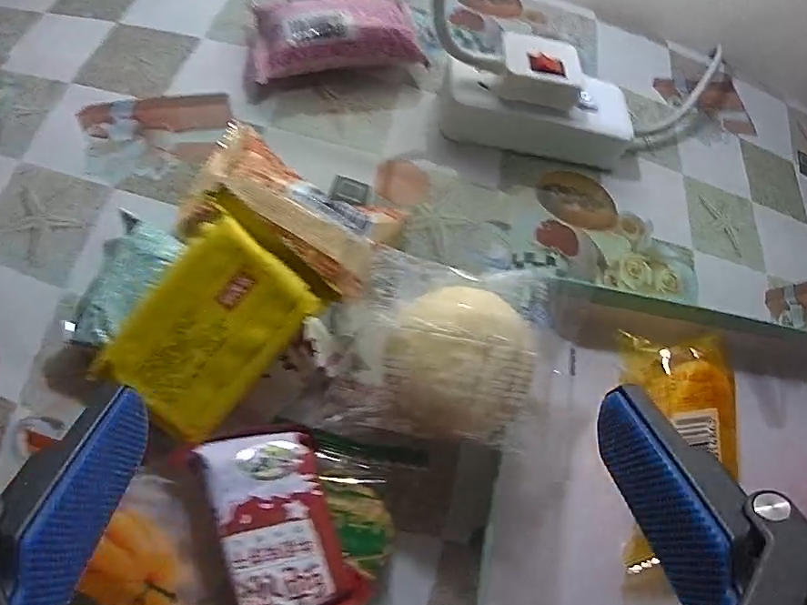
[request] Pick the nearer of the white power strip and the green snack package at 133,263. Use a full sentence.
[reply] Of the white power strip and the green snack package at 133,263, the one in front from the camera's view is the green snack package.
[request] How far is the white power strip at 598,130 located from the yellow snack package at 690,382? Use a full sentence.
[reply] The white power strip at 598,130 and the yellow snack package at 690,382 are 15.3 centimeters apart.
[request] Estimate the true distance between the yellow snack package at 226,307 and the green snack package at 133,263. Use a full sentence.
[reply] Between the yellow snack package at 226,307 and the green snack package at 133,263, the distance is 6.4 centimeters.
